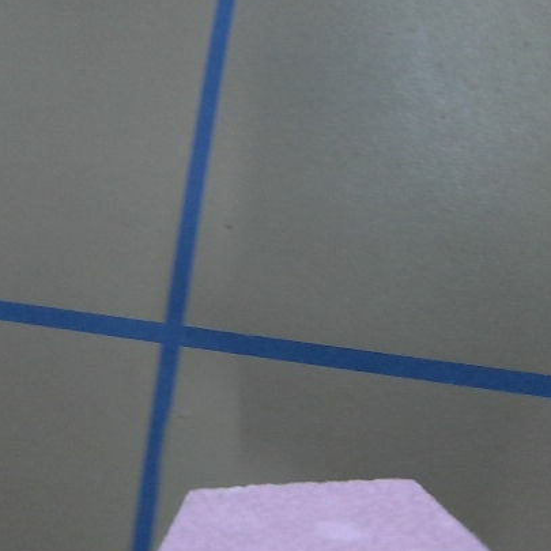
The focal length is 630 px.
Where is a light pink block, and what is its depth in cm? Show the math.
Position in the image: (355, 540)
Edge pixels: (165, 540), (478, 540)
Apparent span = 478 - 165 = 313 px
Actual span ≈ 6.2 cm
Depth = focal length × actual span / apparent span = 630 × 6.2 / 313 = 12.5 cm
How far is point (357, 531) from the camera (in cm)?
12.7
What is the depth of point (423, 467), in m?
0.280
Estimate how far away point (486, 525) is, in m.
0.272
